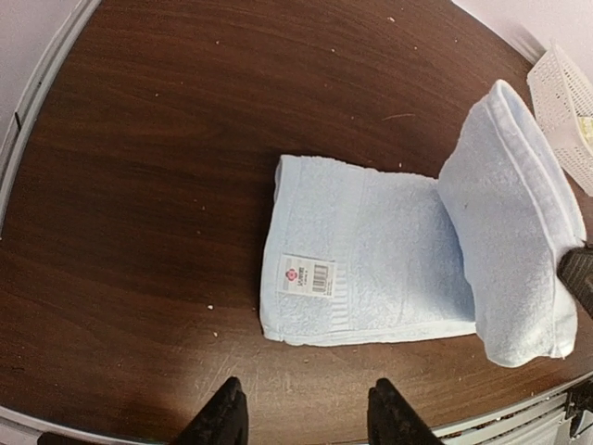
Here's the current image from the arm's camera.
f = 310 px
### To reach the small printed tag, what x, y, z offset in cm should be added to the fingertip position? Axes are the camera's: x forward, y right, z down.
16.2, 0.4, -1.5

